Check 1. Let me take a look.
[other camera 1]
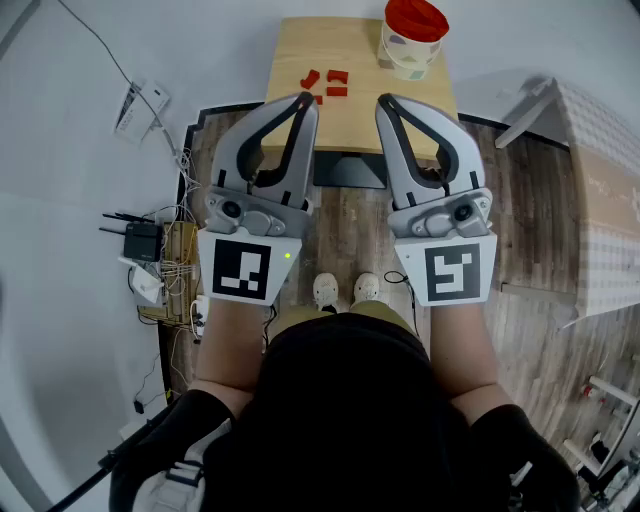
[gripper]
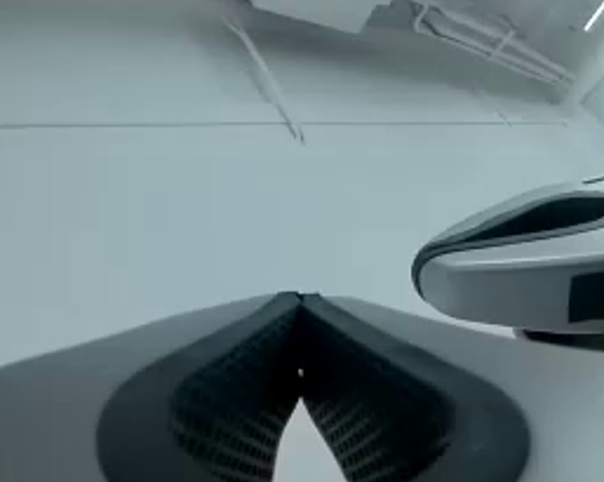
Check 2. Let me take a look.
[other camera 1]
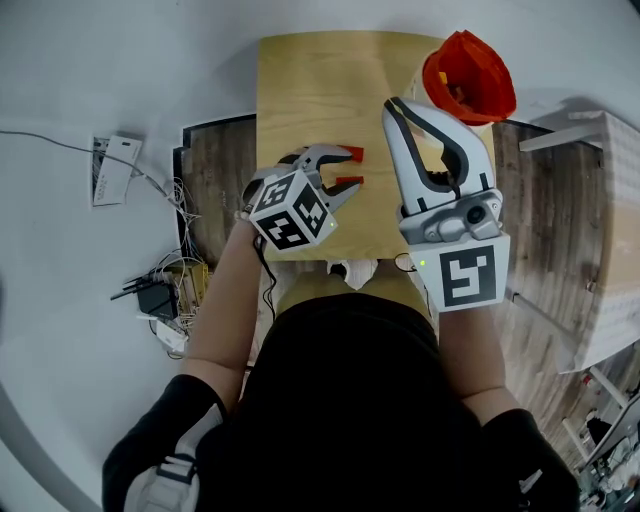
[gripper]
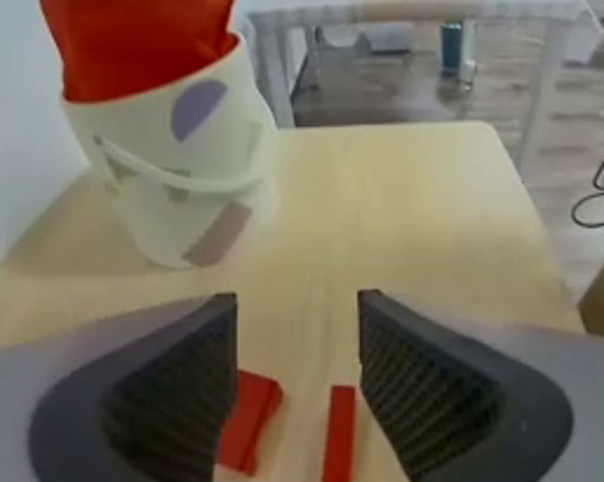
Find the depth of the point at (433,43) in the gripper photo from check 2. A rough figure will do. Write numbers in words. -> two thousand three hundred eighty-one millimetres
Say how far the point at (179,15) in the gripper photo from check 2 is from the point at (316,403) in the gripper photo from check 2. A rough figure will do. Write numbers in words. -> two hundred eighty-five millimetres
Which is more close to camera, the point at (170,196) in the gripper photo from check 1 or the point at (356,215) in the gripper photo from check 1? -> the point at (170,196) in the gripper photo from check 1
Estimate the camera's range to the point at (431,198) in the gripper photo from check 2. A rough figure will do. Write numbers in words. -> three hundred seventy-six millimetres
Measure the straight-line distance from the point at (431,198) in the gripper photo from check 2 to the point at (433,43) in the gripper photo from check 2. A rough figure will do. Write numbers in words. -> two thousand six hundred thirty-six millimetres
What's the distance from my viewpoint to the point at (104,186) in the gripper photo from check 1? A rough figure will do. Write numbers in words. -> nine hundred thirty millimetres
